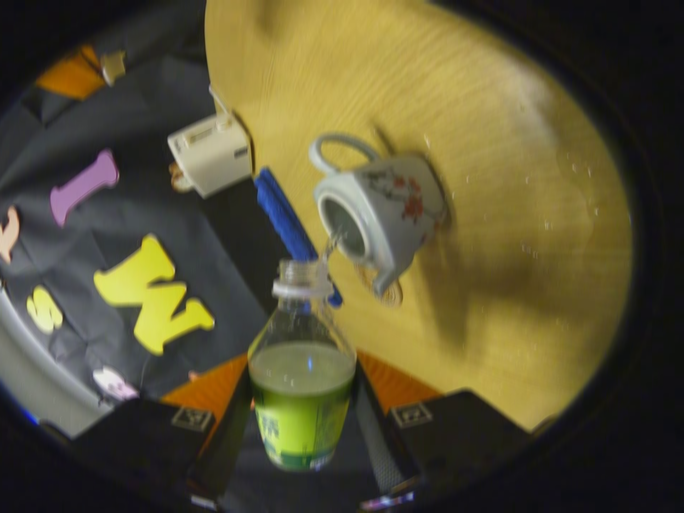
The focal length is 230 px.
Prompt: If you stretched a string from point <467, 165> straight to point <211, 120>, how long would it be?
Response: ~43 centimeters.

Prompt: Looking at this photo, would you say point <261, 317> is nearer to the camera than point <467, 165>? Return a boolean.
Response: False

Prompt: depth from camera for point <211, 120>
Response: ~30 centimeters.

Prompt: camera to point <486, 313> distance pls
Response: ~14 centimeters.

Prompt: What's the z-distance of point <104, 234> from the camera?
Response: ~38 centimeters.

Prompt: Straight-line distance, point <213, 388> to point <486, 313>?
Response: ~18 centimeters.

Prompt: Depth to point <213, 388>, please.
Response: ~8 centimeters.

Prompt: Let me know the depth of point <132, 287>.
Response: ~44 centimeters.

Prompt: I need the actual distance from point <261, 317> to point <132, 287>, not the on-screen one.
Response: ~41 centimeters.

